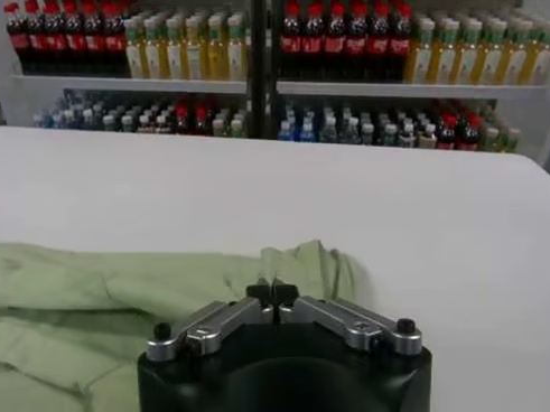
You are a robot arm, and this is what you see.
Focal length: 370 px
Q1. depth of pixel [71, 62]
Give it in cm.
A1. 132.4

Q2. Give me the range from the camera to pixel [218, 172]. Give it in cm.
A2. 53.6

Q3. From where the camera sits, does pixel [496, 86] lie nearer than pixel [213, 209]? Return a boolean.
A3. false

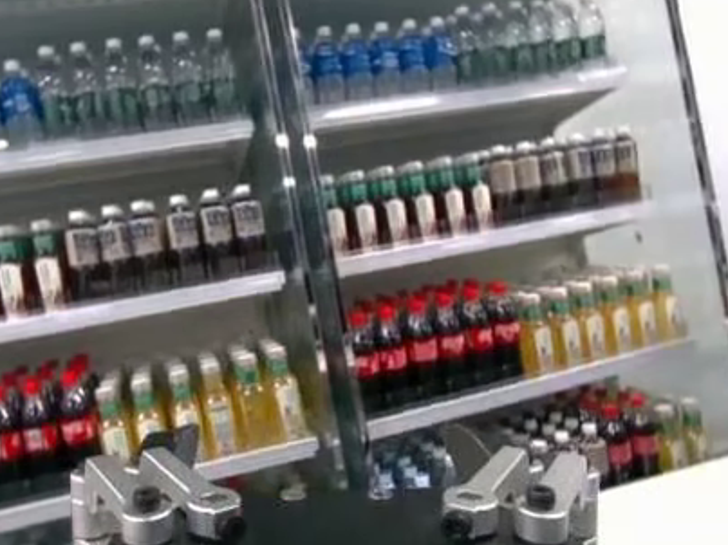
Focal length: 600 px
Q4. depth of pixel [501, 71]
Give it in cm.
A4. 152.3

Q5. Give me the range from the camera to pixel [228, 423]. Give it in cm.
A5. 119.6

Q6. From where the camera sits, does pixel [152, 22] lie nearer than pixel [719, 64]? Return a boolean.
A6. true

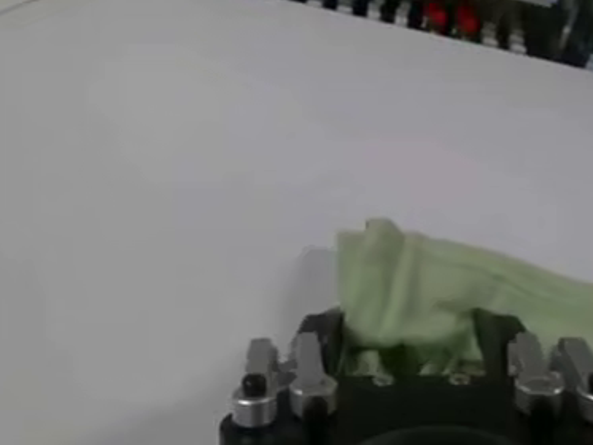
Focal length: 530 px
Q7. depth of pixel [576, 186]
Give it in cm.
A7. 34.6

Q8. Give me the range from the camera to pixel [183, 115]. Give it in cm.
A8. 36.7

Q9. From where the camera sits, does pixel [523, 232] lie nearer than pixel [244, 304]? Return a boolean.
A9. false

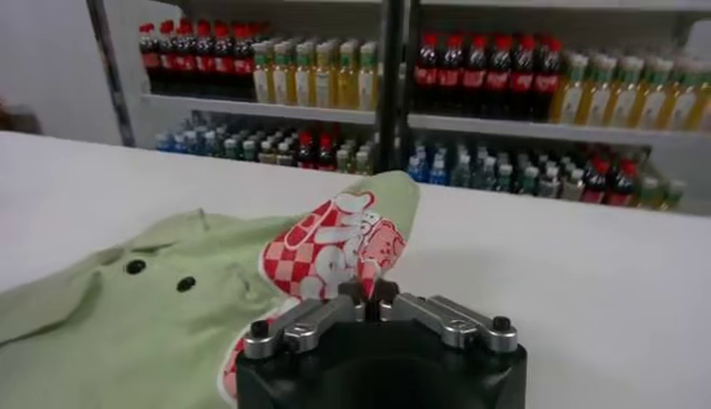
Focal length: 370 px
Q10. depth of pixel [111, 29]
Give it in cm.
A10. 132.0

Q11. Give me the range from the camera to pixel [39, 96]. Give it in cm.
A11. 214.9

Q12. From where the camera sits, does pixel [586, 239] lie nearer than pixel [616, 95]? Return a boolean.
A12. true

